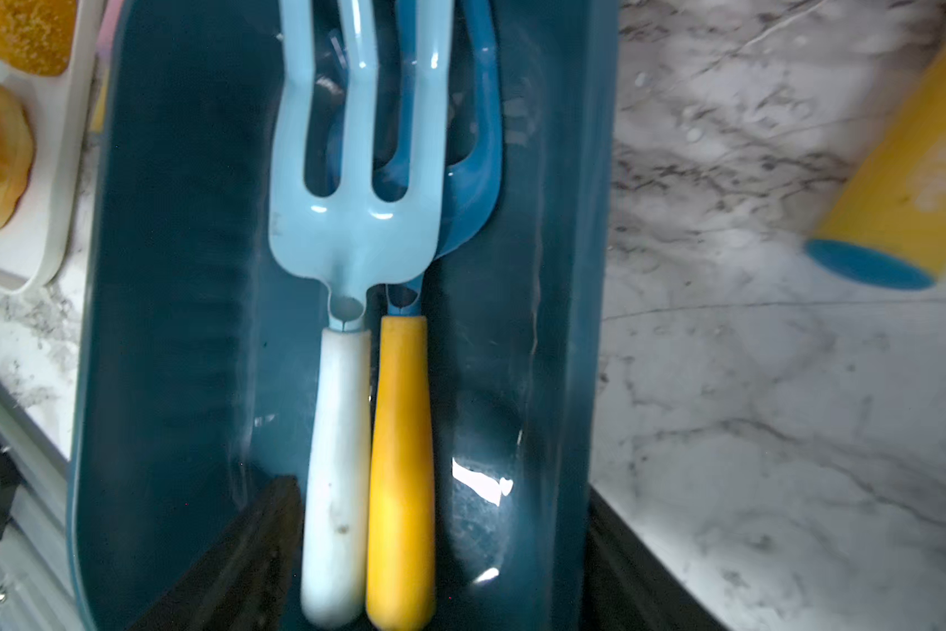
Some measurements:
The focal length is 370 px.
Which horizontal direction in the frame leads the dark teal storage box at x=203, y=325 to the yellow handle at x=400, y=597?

right

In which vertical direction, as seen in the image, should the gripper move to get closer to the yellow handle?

down

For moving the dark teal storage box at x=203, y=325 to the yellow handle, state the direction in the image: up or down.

down

